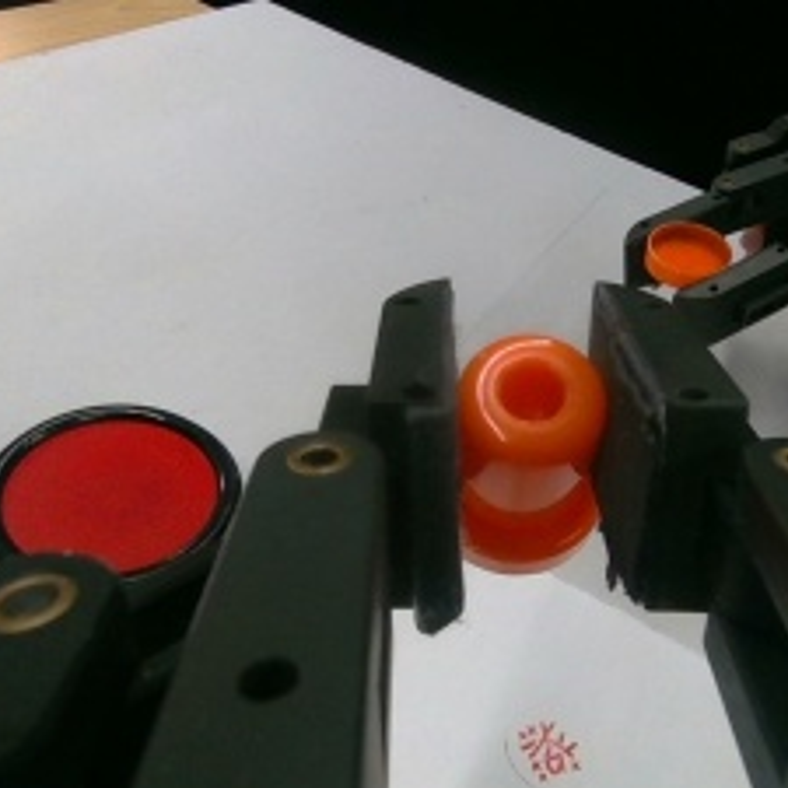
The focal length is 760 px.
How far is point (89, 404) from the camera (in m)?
0.25
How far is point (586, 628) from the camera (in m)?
0.23
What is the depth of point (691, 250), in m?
0.25
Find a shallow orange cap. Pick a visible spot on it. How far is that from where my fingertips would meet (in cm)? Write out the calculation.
Where the fingertips would meet: pixel (502, 387), depth ≈ 10.8 cm
Shallow orange cap: pixel (688, 253), depth ≈ 24.5 cm
Forward = object depth − fingertip depth = 24.5 − 10.8 = 13.7 cm
Right of the fingertips ≈ 6.6 cm
Down from the fingertips ≈ -4.9 cm
Distance = √(forward² + right² + down²) = √(13.7² + 6.6² + (-4.9)²) = 16.0 cm
